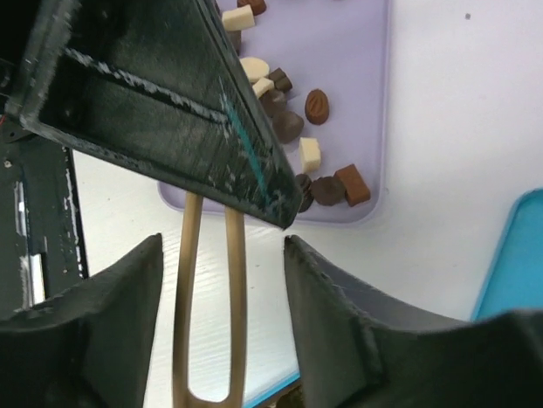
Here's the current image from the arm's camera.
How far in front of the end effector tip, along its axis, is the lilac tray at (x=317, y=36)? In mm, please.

About 320 millimetres along the axis.

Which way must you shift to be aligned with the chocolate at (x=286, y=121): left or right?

Right.

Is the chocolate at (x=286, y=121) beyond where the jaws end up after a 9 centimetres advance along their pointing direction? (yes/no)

yes

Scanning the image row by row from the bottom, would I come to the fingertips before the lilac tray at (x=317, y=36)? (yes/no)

Yes.

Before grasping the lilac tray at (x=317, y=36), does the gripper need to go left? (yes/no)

no

